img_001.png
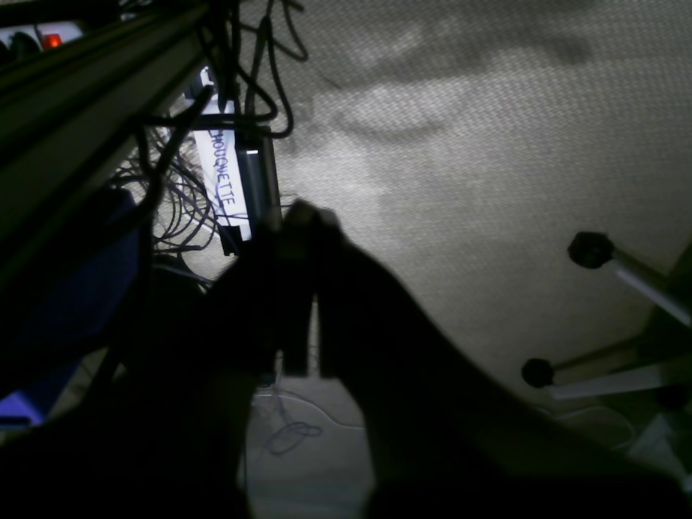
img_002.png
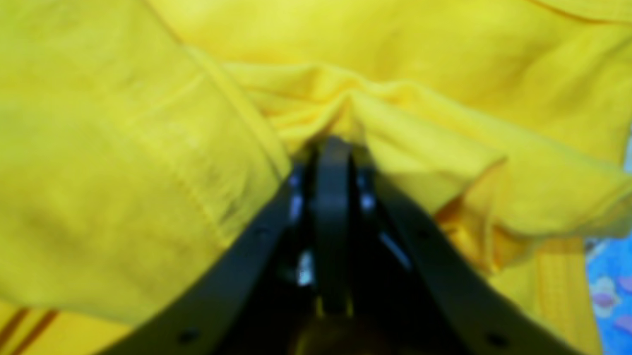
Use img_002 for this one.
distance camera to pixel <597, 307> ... 10.7 centimeters
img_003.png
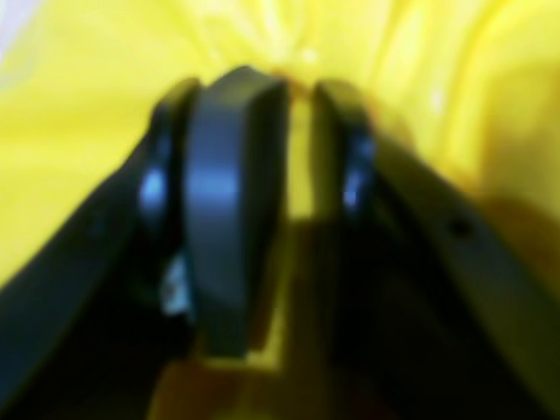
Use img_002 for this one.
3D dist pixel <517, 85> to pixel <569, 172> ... 3.7 centimeters
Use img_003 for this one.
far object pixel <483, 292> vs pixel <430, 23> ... pixel <430, 23>
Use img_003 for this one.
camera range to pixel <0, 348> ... 6.5 centimeters
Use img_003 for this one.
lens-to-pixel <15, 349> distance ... 6.4 centimeters
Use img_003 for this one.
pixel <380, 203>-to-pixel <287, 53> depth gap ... 2.4 centimeters
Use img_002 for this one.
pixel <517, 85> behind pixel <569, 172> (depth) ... 2.2 centimeters
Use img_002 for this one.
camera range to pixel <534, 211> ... 10.5 centimeters
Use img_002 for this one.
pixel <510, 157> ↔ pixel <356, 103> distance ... 4.8 centimeters
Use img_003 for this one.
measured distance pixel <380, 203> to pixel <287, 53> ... 3.8 centimeters
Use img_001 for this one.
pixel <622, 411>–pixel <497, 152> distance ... 86.2 centimeters
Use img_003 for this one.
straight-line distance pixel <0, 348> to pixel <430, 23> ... 8.7 centimeters
